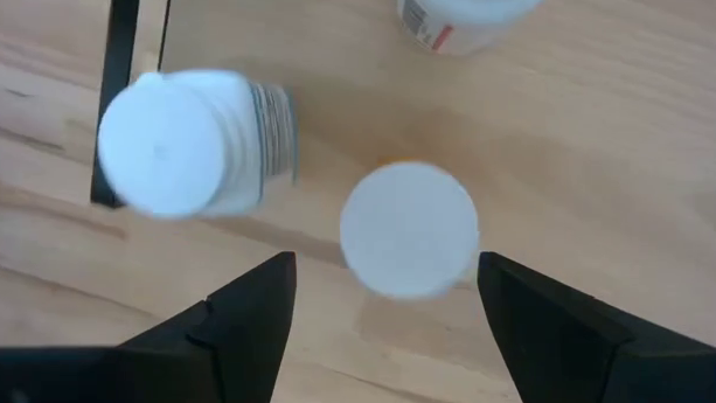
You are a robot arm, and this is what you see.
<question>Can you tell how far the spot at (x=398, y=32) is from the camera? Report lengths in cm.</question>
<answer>about 17.1 centimetres</answer>
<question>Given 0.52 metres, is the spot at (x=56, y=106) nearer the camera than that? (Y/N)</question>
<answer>Y</answer>
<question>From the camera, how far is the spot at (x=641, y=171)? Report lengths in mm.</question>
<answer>about 173 millimetres</answer>
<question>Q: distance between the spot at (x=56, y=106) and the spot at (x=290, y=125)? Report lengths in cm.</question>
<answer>about 31.6 centimetres</answer>
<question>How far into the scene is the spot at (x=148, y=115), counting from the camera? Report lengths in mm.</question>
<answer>about 104 millimetres</answer>
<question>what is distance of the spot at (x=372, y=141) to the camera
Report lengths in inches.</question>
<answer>about 7.2 inches</answer>
